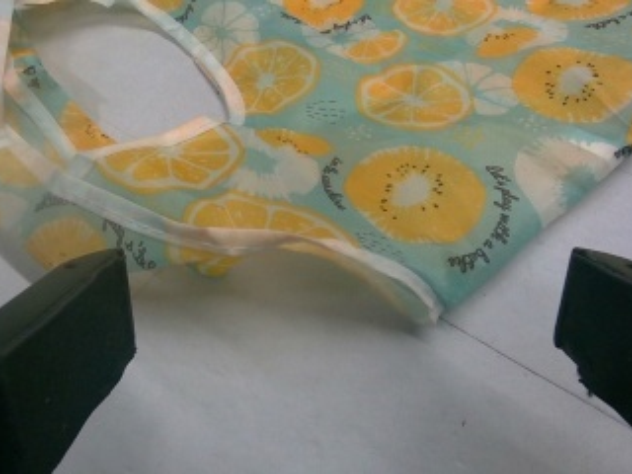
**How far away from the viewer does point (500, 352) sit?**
13.7cm.

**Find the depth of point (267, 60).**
20.9cm.

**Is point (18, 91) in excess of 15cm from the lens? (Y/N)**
Y.

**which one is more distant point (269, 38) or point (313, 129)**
Point (269, 38).

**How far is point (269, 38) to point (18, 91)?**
12.0cm.

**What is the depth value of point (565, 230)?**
15.8cm.

